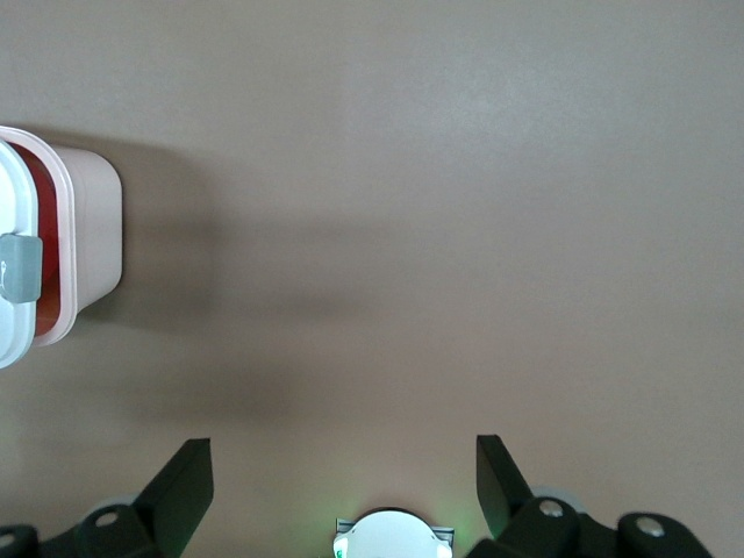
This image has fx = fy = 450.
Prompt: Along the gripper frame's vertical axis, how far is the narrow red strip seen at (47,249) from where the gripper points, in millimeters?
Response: Move the gripper 58 millimeters up.

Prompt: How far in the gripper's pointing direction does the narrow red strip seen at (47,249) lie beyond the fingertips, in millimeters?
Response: The narrow red strip seen at (47,249): 303 millimeters.

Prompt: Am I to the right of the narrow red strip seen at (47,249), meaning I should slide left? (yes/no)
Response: Yes

